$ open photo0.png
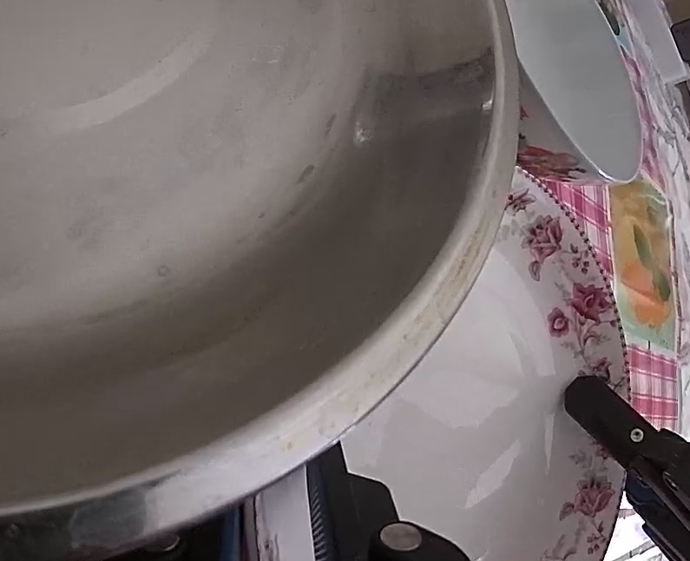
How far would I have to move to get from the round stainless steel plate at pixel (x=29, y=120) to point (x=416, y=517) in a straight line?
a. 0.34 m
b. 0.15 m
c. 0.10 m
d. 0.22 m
b
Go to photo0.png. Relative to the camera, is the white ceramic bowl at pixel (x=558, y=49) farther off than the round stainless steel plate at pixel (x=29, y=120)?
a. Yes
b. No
a
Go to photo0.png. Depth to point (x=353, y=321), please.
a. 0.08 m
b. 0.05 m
a
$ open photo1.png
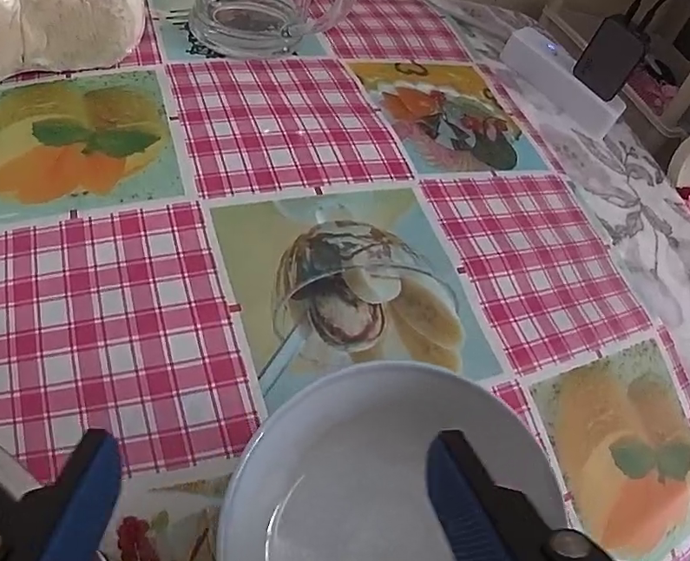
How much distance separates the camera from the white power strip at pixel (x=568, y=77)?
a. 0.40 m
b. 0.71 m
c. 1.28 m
a
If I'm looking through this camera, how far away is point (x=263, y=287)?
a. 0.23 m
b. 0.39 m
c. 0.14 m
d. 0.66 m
a
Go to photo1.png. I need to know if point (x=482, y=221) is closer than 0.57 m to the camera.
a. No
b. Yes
b
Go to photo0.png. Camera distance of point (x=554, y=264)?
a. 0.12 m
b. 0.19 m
b
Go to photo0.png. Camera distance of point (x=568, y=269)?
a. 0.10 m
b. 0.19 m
b
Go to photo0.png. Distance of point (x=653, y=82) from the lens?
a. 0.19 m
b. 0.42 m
b
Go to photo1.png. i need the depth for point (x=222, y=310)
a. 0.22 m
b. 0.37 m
a
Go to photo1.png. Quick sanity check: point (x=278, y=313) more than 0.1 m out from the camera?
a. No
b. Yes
b
